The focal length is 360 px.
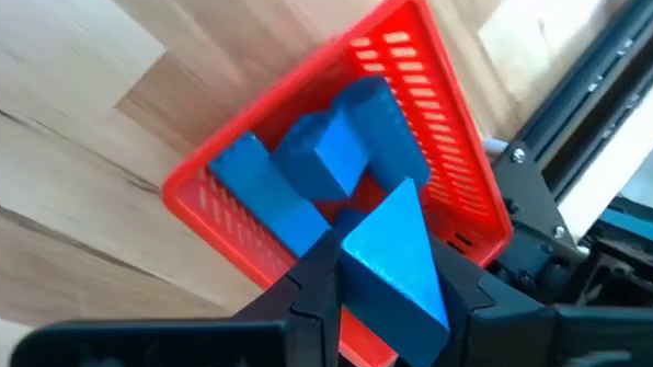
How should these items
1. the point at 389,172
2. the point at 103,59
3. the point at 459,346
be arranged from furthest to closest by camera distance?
the point at 389,172 > the point at 103,59 > the point at 459,346

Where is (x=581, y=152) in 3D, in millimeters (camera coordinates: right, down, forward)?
(207, -25, 279)

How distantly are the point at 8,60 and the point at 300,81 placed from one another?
0.345ft

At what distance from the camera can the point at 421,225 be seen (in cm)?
8.5

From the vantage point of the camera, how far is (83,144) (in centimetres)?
14.8

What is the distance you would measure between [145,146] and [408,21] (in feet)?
0.398

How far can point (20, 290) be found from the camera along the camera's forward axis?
15.6 centimetres

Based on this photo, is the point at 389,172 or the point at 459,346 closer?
the point at 459,346

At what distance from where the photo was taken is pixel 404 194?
0.295 feet

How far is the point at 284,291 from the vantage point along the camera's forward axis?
0.223 feet

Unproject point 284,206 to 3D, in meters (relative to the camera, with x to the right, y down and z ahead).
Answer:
(-0.020, 0.011, 0.176)

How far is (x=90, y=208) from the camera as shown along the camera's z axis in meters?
0.157

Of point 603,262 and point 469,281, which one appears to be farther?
point 603,262

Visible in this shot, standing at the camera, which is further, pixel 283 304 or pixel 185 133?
pixel 185 133

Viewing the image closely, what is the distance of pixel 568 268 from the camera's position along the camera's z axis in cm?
18.9

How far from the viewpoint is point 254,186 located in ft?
0.550

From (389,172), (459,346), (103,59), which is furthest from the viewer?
(389,172)

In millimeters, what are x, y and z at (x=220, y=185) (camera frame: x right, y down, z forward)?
(-47, 1, 162)

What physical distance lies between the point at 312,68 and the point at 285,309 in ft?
0.266

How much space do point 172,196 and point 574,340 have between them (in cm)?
10.5

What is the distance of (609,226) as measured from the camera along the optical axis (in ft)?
3.874

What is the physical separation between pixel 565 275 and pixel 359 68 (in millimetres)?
158

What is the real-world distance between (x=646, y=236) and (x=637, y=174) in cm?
155.1
